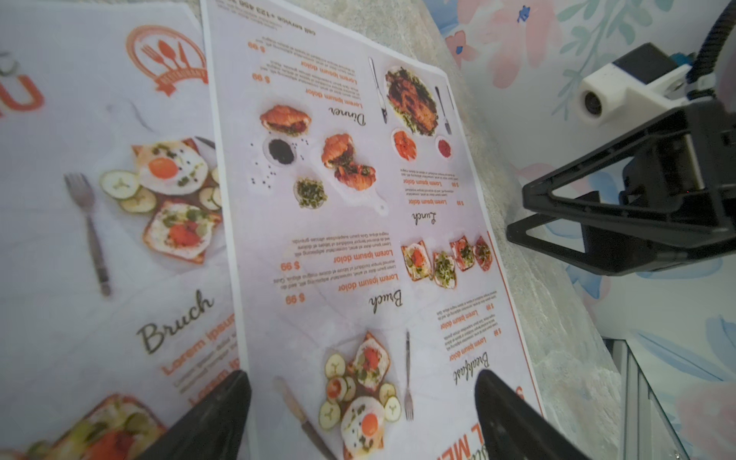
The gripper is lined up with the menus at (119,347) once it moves 8.2 centimetres left and 1.7 centimetres up.
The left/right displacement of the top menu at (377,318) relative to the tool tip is 0.8 centimetres right.
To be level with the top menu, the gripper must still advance 4.6 centimetres.
